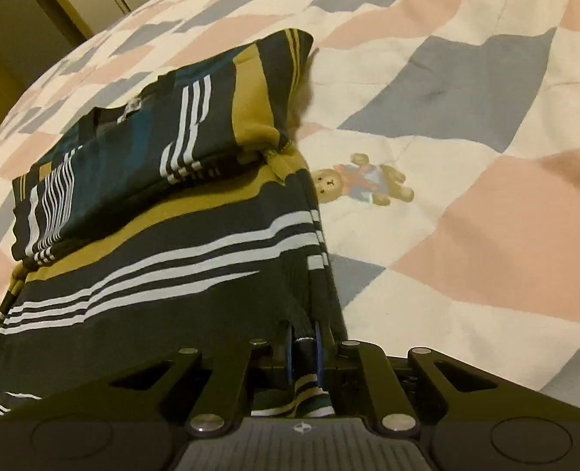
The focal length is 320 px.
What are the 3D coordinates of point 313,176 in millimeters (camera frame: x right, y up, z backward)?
(15, 40, -213)

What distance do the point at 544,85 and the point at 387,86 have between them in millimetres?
135

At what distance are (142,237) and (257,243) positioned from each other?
10.9 centimetres

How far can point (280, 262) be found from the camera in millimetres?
181

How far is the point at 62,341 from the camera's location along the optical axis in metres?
0.224

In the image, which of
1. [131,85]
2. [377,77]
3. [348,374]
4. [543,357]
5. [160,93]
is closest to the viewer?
[348,374]

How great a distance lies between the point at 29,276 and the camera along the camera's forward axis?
302 mm

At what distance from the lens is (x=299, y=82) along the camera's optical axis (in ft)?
0.927

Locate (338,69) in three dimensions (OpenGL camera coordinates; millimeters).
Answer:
(45, 159, -277)

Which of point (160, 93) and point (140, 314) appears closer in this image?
point (140, 314)

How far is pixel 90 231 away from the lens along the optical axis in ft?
0.909

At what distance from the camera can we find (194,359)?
0.083 meters

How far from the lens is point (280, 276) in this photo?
0.176 meters

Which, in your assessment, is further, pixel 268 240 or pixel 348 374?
pixel 268 240

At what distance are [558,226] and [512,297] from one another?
57 mm

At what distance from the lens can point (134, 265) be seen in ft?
0.746

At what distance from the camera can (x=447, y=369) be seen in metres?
0.076

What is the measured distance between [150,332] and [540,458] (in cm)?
20.8

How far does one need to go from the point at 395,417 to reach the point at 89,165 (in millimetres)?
401

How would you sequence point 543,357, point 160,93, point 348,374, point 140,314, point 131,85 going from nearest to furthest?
point 348,374, point 543,357, point 140,314, point 160,93, point 131,85

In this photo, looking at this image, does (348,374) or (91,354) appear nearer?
(348,374)

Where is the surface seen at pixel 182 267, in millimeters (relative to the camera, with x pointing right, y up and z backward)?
(-72, -21, -207)

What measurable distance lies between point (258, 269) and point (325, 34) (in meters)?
0.294
